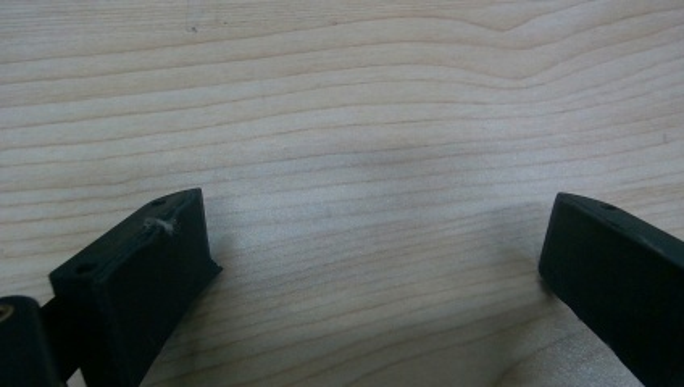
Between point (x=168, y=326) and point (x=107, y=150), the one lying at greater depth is point (x=107, y=150).
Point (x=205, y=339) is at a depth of 0.09 m.
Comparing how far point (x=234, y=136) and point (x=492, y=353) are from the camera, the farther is point (x=234, y=136).
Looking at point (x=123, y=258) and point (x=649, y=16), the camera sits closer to point (x=123, y=258).
